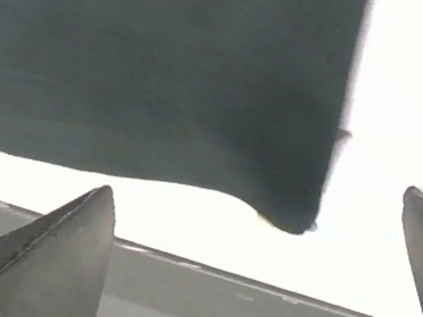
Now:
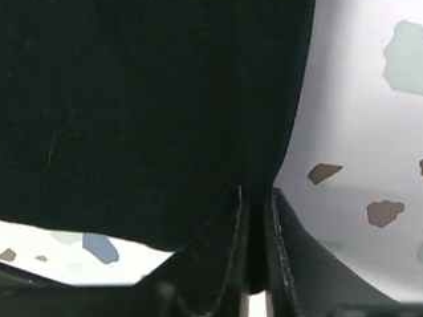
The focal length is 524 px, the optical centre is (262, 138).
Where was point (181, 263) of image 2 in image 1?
on the gripper
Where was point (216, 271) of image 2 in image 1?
on the gripper
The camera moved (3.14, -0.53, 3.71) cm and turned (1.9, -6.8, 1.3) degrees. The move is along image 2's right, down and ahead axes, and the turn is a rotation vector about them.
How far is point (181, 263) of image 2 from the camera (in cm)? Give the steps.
Same point in image 1: it moves with the camera, so can't triangulate
Depth ≈ 9.0 cm
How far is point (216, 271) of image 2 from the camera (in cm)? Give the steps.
Same point in image 1: it moves with the camera, so can't triangulate
Depth ≈ 8.7 cm
